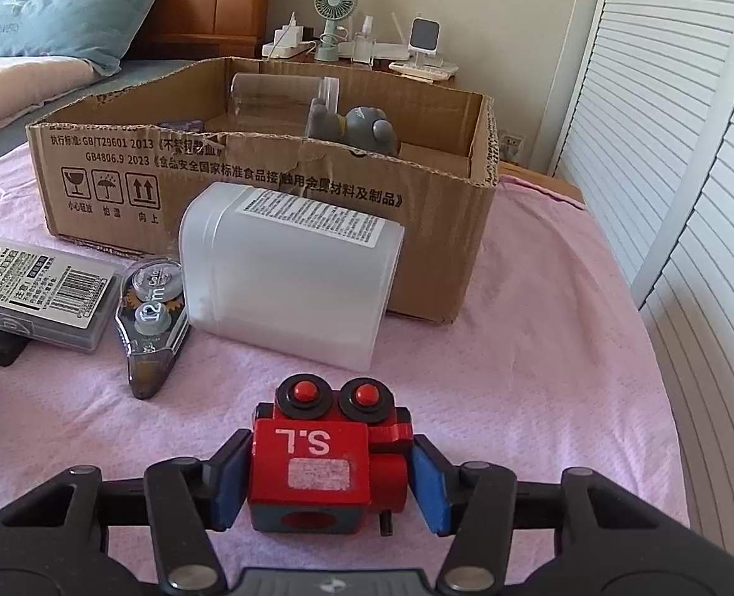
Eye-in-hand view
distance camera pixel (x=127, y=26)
88.0 centimeters
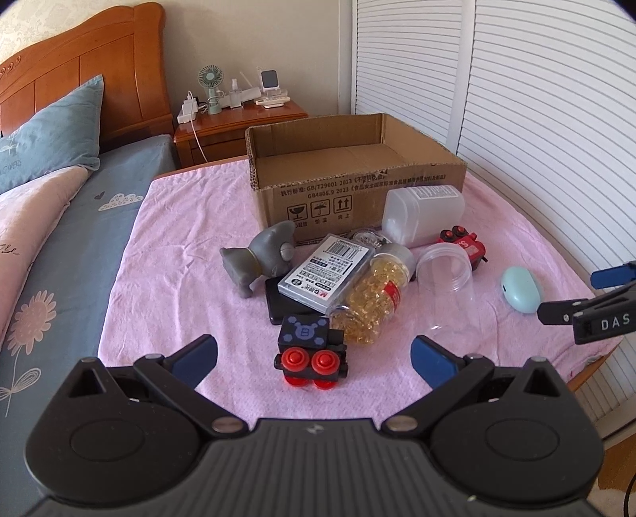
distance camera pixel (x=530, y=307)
23.5 centimeters
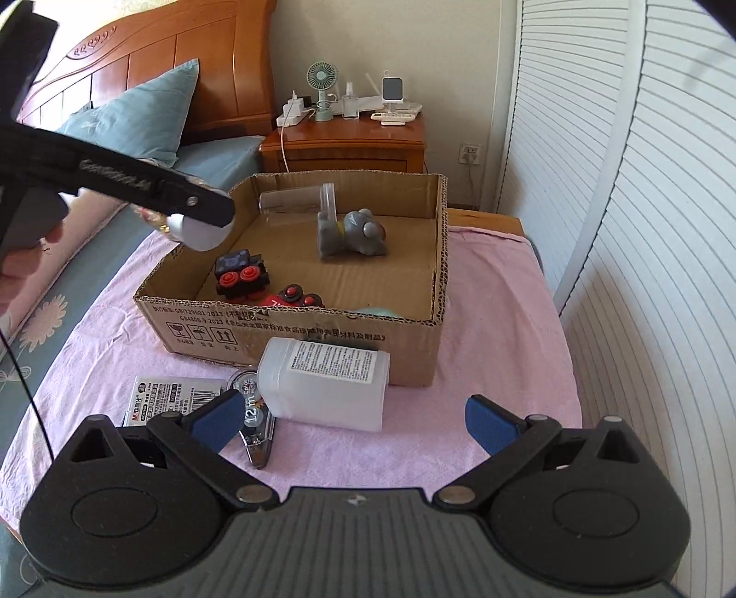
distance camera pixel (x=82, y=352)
31.5 centimeters
